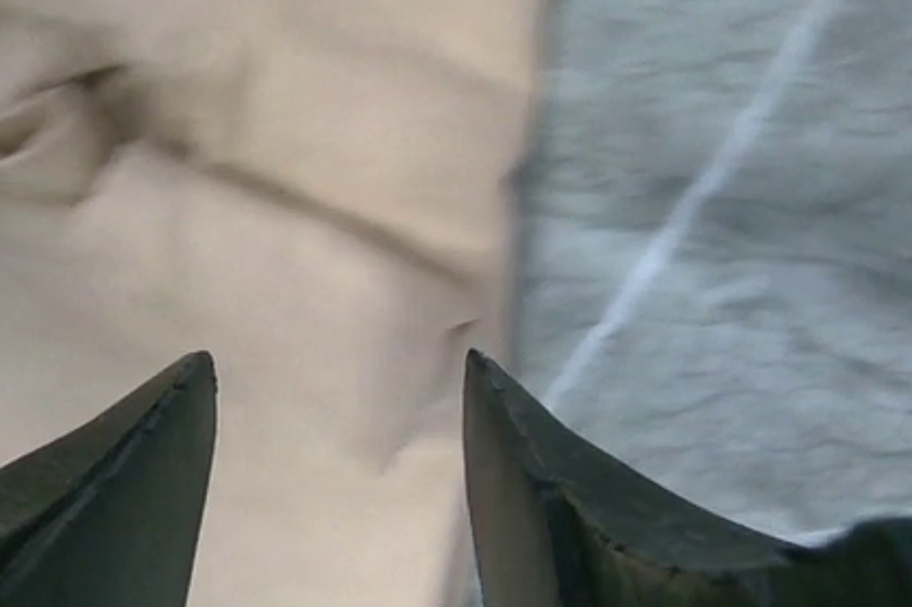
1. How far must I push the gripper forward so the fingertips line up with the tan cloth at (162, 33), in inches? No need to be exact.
4
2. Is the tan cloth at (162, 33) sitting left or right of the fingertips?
left
